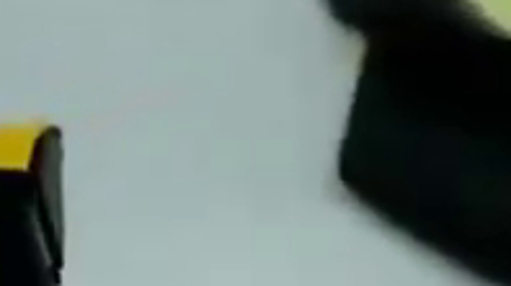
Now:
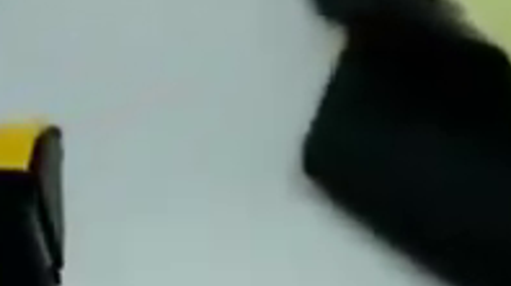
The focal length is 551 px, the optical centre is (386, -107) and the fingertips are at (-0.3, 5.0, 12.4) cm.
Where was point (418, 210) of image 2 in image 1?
[457, 210]
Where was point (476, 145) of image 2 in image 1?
[501, 146]
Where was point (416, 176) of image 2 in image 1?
[452, 177]
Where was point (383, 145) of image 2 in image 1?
[410, 148]
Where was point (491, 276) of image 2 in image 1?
out of view
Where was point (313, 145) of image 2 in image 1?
[348, 151]
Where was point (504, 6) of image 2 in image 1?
out of view
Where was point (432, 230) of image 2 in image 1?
[470, 229]
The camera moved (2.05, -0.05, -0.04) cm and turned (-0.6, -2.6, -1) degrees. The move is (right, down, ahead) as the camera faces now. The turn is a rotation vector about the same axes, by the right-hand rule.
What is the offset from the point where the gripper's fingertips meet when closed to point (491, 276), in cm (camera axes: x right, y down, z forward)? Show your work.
In image 1: out of view, so can't triangulate
Depth by eye ≈ 15.4 cm
Right of the camera ≈ 3.6 cm
Down from the camera ≈ 13.3 cm
From the fingertips = (right, down, depth) - fingertips = (3.6, 13.3, 15.4) - (-0.3, 5.0, 12.4) = (3.9, 8.3, 3.0) cm
If I closed now, would that point be between the fingertips? no
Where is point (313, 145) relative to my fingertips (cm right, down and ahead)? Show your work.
In image 1: (348, 151)
Lens distortion: large, but it mostly cancels out here
Corrected for the turn = (348, 151) rotated by (0.6, 2.6, 1) degrees = (369, 143)
Shift in x = 369 - 313 = 56 px
Pixels from centre = 369 - 386 = -17 px
Depth = (focal length * move right - pixels from centre * move ahead) / shift = (551 * 2.05 - (-17) * (-0.04)) / 56 = (1129.55 - 0.68) / 56 = 1128.87 / 56 = 20.2 cm
Right of the camera ≈ -2.9 cm
Down from the camera ≈ 10.1 cm
From the fingertips = (right, down, depth) - fingertips = (-2.9, 10.1, 20.2) - (-0.3, 5.0, 12.4) = (-2.6, 5.1, 7.8) cm
If I closed now, would that point be between the fingertips? no
